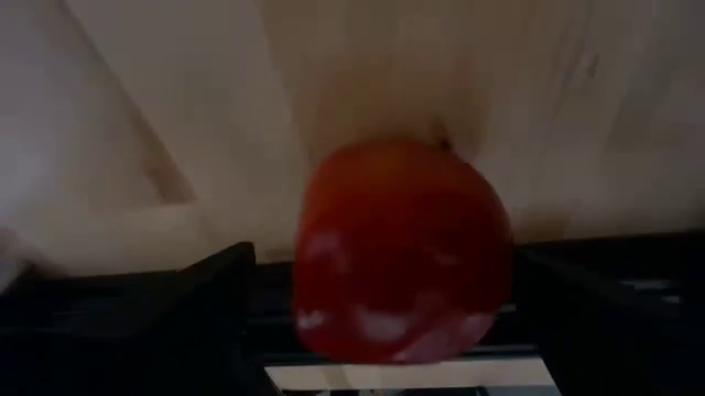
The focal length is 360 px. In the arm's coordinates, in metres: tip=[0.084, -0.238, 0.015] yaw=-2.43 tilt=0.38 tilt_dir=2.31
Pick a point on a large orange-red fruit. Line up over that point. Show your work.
Large orange-red fruit: at (402, 267)
Going straight down, the gripper lands at: (387, 263)
Gap right in the picture ≈ 0.001 m
Gap up in the picture ≈ 0.018 m
Picture right, in the arm's axes = (cos(yaw), sin(yaw)) = (cos(-2.43), sin(-2.43)) = (-0.757, -0.653)
Picture up, in the arm's axes = (-sin(yaw), cos(yaw)) = (0.653, -0.757)
Move = gap right × picture right + gap up × picture up = 0.001 × (-0.757, -0.653) + 0.018 × (0.653, -0.757) = (0.011, -0.014) m
Goal = tip + move = (0.084, -0.238) + (0.011, -0.014) = (0.095, -0.252) m
Distance to move = √(0.011² + (-0.014)²) = 0.018 m
Lined up before moving (within 0.02 m)? 0.018 < 0.02, so yes
